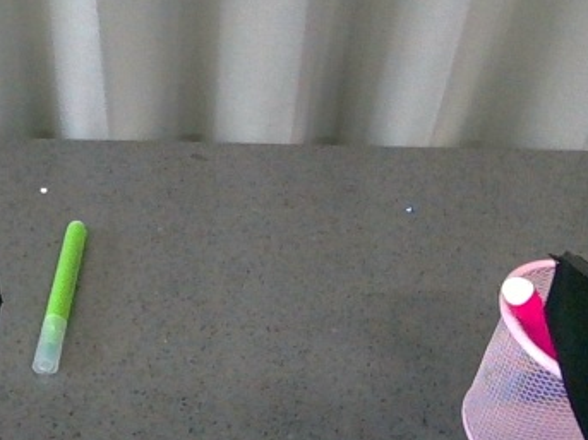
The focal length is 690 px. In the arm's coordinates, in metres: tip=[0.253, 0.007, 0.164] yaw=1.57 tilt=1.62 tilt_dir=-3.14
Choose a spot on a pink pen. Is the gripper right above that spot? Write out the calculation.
Pink pen: at (527, 307)
Spot straight below the gripper: below the picture
Error right in the picture ≈ 0.163 m
Error up in the picture ≈ 0.191 m
Picture right, in the arm's axes = (cos(yaw), sin(yaw)) = (cos(1.57), sin(1.57)) = (0.001, 1.000)
Picture up, in the arm's axes = (-sin(yaw), cos(yaw)) = (-1.000, 0.001)
Move = error right × picture right + error up × picture up = 0.163 × (0.001, 1.000) + 0.191 × (-1.000, 0.001) = (-0.191, 0.163) m
Target = tip + move = (0.253, 0.007) + (-0.191, 0.163) = (0.062, 0.170) m
Distance to move = √((-0.191)² + 0.163²) = 0.251 m
Lined up (within 0.02 m)? 0.251 ≥ 0.02, so no
